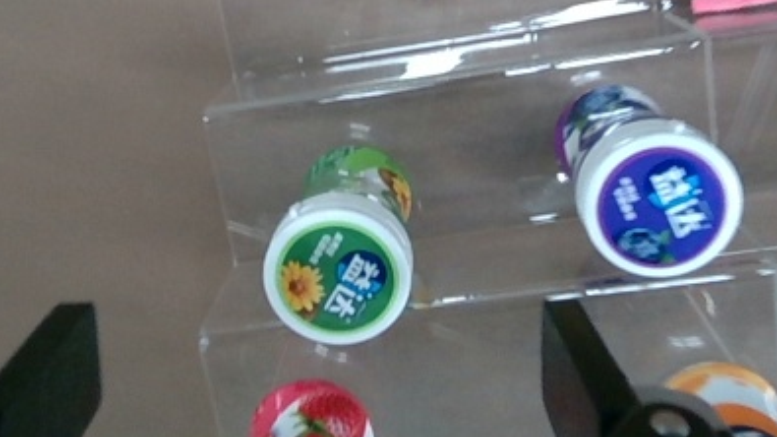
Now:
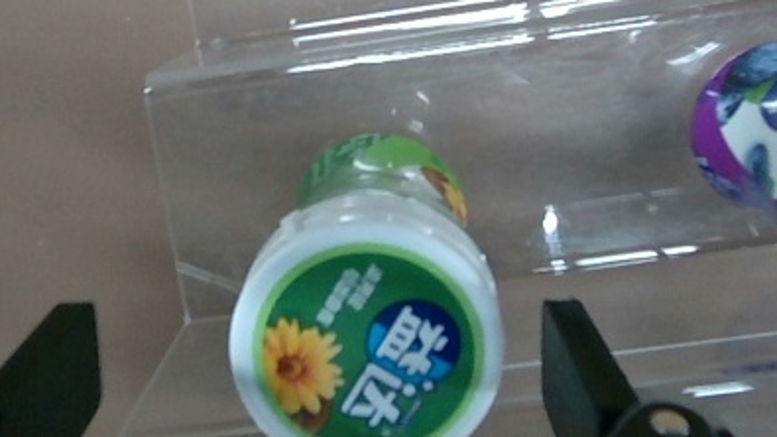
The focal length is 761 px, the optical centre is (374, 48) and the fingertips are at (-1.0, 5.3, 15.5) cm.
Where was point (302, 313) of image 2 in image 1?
[301, 258]
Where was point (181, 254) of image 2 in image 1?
[231, 218]
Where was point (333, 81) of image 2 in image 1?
[326, 110]
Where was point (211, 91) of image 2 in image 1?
[246, 117]
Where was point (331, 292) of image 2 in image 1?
[316, 247]
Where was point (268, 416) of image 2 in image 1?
[285, 313]
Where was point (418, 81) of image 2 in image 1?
[382, 108]
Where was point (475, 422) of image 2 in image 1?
[395, 315]
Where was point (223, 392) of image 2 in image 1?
[260, 301]
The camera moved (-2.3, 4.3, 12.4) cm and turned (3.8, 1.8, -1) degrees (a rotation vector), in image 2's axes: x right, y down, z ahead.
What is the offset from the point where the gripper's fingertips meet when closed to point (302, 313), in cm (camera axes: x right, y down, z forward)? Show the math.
Match in image 1: (301, 258)
Lens distortion: small
Corrected for the turn = (301, 258) rotated by (-3.8, -1.8, 1) degrees = (271, 313)
Parallax in x = 271 - 302 = -31 px
Pixels from centre = 271 - 374 = -103 px
Depth = (focal length × move right - pixels from centre × move ahead) / parallax = (761 × (-2.3) - (-103) × 12.4) / (-31) = (-1750.3 - (-1277.2)) / (-31) = -473.1 / (-31) = 15.3 cm
Right of the camera = (x - centre x) × depth / focal length = (302 - 374) × 15.3 / 761 = -1.4 cm
Down from the camera = (y - centre y) × depth / focal length = (313 - 48) × 15.3 / 761 = 5.3 cm
From the fingertips = (right, down, depth) - fingertips = (-1.4, 5.3, 15.3) - (-1.0, 5.3, 15.5) = (-0.4, 0.0, -0.2) cm
Between the fingers? yes
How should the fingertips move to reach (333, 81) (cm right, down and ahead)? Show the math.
Match in image 1: (326, 110)
Lens distortion: small
Corrected for the turn = (326, 110) rotated by (-3.8, -1.8, 1) degrees = (300, 160)
Parallax in y = 160 - 81 = 79 px
Pixels from centre = 160 - 48 = 112 px
Depth = (focal length × move down - pixels from centre × move ahead) / parallax = (761 × 4.3 - 112 × 12.4) / 79 = (3272.3 - 1388.8) / 79 = 1883.5 / 79 = 23.8 cm
Right of the camera = (x - centre x) × depth / focal length = (333 - 374) × 23.8 / 761 = -1.3 cm
Down from the camera = (y - centre y) × depth / focal length = (81 - 48) × 23.8 / 761 = 1.0 cm
From the fingertips = (right, down, depth) - fingertips = (-1.3, 1.0, 23.8) - (-1.0, 5.3, 15.5) = (-0.3, -4.3, 8.3) cm
Between the fingers? no
